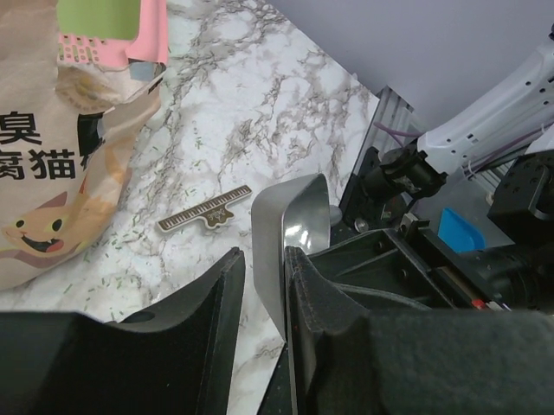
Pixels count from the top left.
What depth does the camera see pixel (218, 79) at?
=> 56.2 cm
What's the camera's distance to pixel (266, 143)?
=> 56.5 cm
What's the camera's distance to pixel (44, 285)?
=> 35.0 cm
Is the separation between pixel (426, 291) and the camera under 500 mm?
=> yes
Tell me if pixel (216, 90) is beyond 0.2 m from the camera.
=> yes
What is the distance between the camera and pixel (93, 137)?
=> 24.9 cm
